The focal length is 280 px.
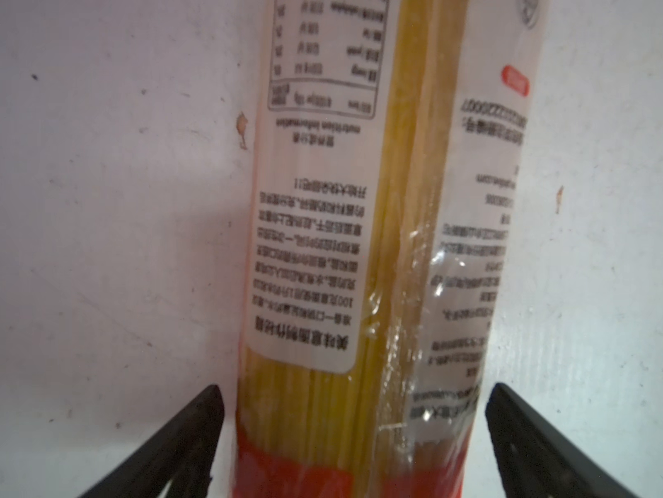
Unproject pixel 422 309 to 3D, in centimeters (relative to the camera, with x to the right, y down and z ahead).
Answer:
(2.6, 1.6, 7.7)

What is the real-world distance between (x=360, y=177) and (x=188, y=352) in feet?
0.288

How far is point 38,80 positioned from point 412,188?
0.117 m

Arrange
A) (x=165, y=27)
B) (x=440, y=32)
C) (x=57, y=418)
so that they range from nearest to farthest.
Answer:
(x=440, y=32), (x=165, y=27), (x=57, y=418)

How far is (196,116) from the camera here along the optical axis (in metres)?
0.094

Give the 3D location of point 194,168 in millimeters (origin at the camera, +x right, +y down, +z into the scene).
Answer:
(-45, -25, 97)

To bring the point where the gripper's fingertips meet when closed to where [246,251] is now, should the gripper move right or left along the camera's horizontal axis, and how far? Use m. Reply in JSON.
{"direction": "left", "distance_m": 0.037}

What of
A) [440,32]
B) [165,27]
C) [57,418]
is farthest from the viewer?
[57,418]

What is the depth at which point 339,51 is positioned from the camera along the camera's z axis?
70mm

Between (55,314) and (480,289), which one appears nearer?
(480,289)

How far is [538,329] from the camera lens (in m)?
0.110

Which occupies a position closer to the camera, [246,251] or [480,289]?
[480,289]

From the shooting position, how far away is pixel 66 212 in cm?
9.8

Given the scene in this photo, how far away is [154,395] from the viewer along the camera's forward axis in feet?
0.362

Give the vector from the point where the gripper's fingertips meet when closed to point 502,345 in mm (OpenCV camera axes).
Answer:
(64, -12, 16)

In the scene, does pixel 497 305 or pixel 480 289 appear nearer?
pixel 480 289

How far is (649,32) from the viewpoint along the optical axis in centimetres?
9.2

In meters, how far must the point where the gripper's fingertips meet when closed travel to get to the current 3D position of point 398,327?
0.035

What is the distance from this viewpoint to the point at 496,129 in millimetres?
71

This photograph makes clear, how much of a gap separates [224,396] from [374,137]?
10.3cm

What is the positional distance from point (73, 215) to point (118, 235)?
0.55 inches

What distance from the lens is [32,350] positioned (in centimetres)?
10.6

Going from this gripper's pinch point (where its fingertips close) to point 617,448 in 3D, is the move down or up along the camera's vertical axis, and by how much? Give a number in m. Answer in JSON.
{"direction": "down", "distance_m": 0.038}

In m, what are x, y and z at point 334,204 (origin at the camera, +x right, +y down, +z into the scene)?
(0.001, -0.011, 0.076)

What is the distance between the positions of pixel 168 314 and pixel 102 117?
6.4cm

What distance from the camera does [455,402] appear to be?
84 mm

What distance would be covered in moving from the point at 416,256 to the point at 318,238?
27 millimetres
